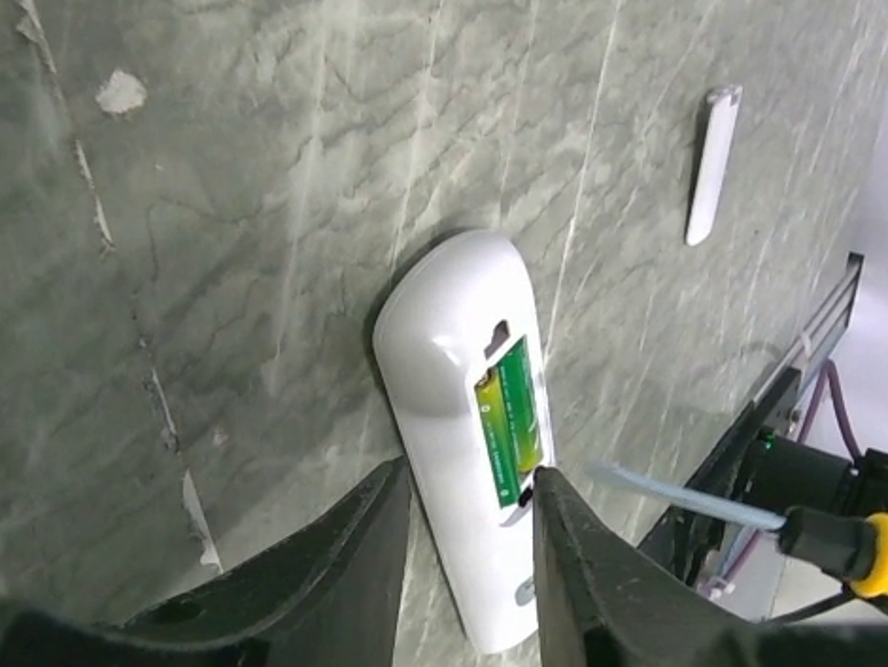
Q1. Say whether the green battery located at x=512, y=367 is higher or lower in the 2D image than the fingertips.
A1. higher

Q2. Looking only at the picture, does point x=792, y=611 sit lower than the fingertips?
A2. yes

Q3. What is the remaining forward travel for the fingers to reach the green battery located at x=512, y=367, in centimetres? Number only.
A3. 3.7

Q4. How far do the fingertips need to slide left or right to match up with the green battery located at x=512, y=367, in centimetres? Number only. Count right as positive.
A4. 0.8

